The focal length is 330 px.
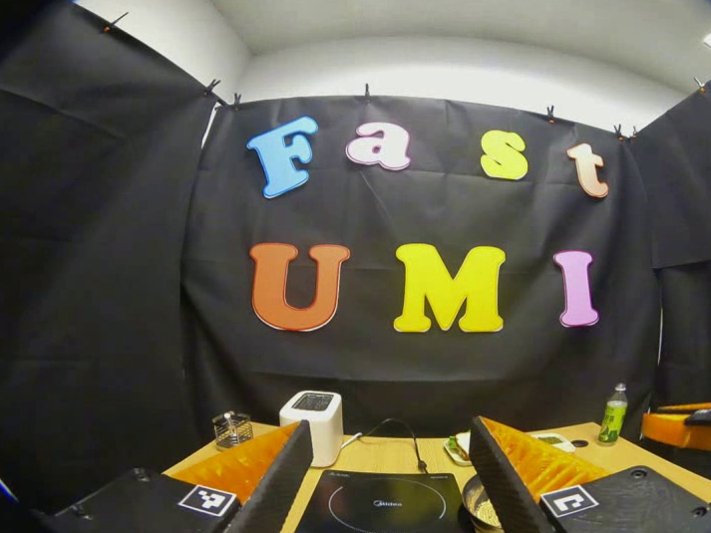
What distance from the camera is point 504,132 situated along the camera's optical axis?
102.0 centimetres

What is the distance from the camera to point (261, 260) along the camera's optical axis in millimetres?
959

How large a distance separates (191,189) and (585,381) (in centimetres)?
149.3

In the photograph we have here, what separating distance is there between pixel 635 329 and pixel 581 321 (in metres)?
0.220

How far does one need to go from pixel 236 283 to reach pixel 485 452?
3.084 ft

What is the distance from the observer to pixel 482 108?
1.051 metres

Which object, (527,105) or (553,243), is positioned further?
(527,105)

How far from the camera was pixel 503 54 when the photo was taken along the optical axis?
143.9 cm

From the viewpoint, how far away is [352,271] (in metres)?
0.939

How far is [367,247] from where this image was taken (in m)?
0.953

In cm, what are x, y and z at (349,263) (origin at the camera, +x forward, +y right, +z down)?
(94.5, -1.8, -1.0)

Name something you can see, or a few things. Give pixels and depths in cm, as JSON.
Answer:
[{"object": "cooktop", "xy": [385, 526], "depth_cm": 31.9}, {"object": "pot", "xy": [479, 511], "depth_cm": 32.6}]

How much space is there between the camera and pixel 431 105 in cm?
106.2

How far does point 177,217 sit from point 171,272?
199 mm

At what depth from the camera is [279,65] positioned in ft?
5.277

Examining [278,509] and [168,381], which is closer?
[278,509]

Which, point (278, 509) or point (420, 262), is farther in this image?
point (420, 262)

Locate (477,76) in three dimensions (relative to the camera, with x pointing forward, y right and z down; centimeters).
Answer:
(140.7, 63.1, -124.6)
